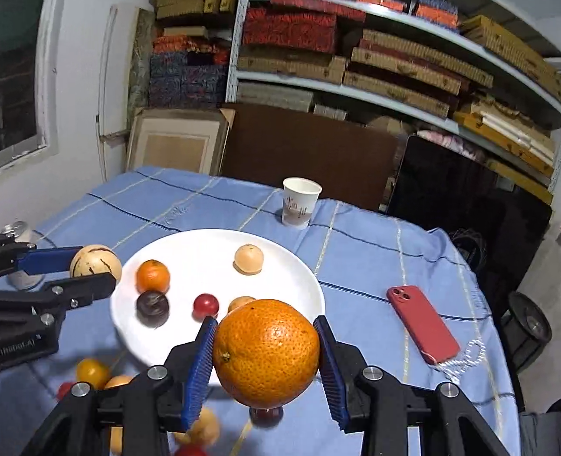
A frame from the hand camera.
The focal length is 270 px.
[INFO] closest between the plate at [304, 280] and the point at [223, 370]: The point at [223, 370]
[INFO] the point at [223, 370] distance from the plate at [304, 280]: 0.27 meters
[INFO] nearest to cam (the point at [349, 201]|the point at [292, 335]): The point at [292, 335]
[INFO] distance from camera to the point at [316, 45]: 0.98 meters
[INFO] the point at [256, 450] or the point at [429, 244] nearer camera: The point at [256, 450]
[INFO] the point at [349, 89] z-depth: 1.12 meters
